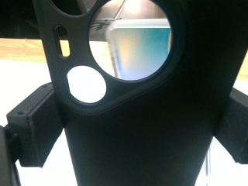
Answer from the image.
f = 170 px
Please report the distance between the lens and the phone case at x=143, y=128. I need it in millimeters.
Looks like 82 mm.
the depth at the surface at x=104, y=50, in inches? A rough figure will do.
15 in or so.
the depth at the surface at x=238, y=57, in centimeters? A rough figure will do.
7 cm from the camera.
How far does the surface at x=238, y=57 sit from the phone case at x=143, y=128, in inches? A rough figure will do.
approx 2 in
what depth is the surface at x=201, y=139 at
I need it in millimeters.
I'd estimate 84 mm.
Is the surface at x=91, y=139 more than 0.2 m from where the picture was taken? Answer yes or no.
no
